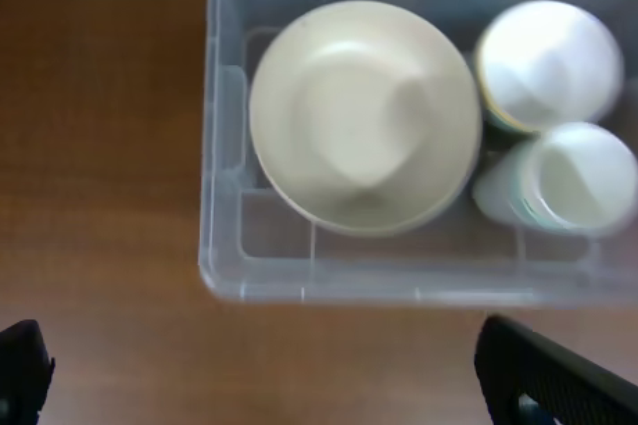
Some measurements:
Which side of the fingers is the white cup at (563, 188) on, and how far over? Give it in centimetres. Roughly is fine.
right 22
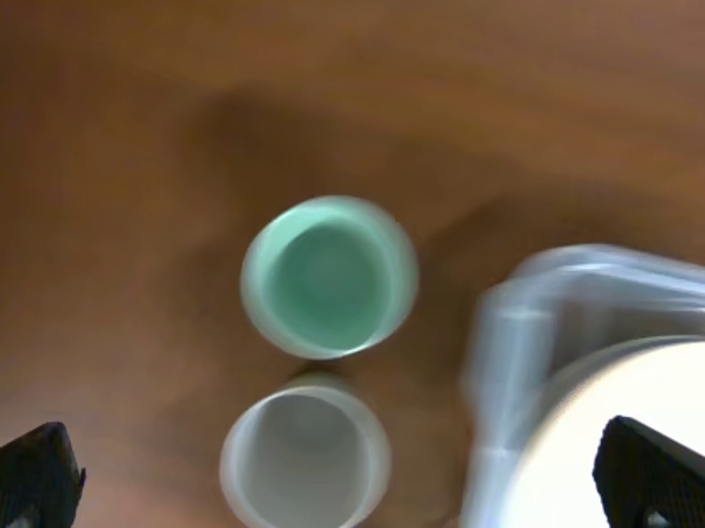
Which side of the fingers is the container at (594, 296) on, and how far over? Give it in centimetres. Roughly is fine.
right 16
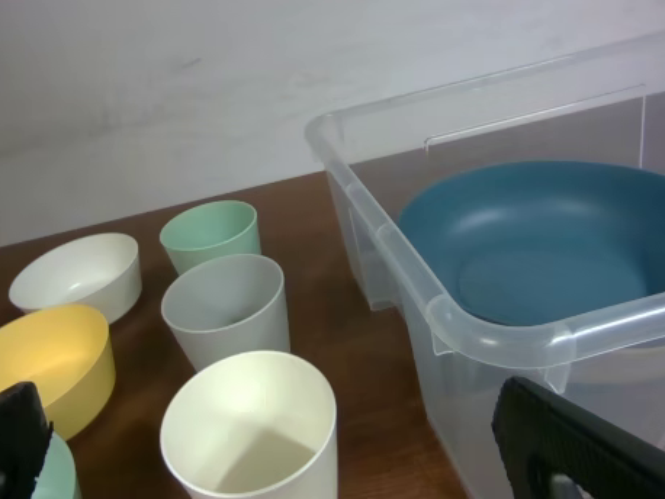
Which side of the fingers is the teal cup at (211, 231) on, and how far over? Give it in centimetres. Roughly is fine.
left 5
